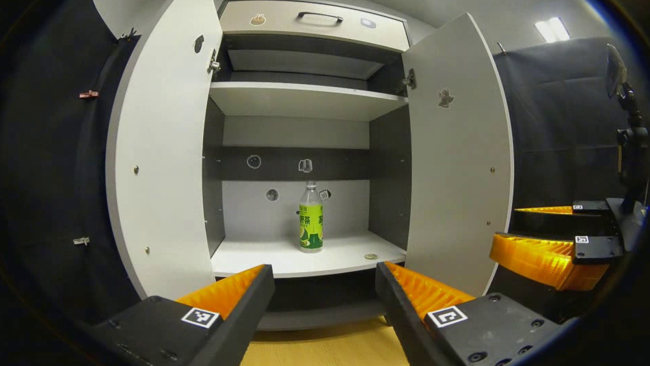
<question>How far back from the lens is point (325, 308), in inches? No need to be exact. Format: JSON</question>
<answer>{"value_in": 22}</answer>
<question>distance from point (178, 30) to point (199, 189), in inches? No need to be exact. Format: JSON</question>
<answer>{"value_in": 13}</answer>
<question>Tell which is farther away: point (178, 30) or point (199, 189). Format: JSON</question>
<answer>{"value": "point (199, 189)"}</answer>
